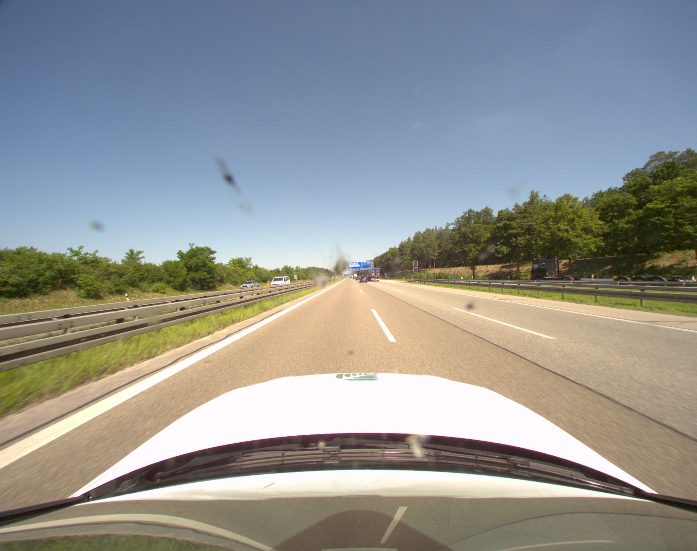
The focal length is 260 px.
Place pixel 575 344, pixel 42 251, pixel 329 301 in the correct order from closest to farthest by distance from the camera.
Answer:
pixel 575 344, pixel 329 301, pixel 42 251

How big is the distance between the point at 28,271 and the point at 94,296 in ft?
21.7

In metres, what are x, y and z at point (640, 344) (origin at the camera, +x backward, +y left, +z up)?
(-5.44, -5.99, -1.44)

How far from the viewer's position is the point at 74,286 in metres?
31.3

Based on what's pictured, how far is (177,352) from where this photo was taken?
5371 mm

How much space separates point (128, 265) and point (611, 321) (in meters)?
52.2

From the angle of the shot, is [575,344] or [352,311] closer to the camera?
[575,344]

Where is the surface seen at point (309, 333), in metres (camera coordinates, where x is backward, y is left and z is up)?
(-6.97, 1.18, -1.57)

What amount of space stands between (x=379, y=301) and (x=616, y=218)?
44.8m

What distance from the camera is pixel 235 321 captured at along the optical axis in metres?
8.91

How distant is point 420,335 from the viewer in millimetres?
6479

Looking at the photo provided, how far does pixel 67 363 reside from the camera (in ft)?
13.1

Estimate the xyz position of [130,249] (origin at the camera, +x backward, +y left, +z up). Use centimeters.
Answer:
(-4286, 3661, 399)

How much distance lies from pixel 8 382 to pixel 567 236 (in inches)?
1984

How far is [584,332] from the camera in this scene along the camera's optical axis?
6.54 m

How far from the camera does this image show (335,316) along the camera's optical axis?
32.2ft

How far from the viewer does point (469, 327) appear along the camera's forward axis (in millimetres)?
7490

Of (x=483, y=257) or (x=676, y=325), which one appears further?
(x=483, y=257)

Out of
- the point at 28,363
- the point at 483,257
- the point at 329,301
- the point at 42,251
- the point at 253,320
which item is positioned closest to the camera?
the point at 28,363

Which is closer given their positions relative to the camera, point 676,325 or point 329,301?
point 676,325

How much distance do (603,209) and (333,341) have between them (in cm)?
5274

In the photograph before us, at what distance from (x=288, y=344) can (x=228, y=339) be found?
1718mm

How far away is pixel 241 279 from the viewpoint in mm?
74109
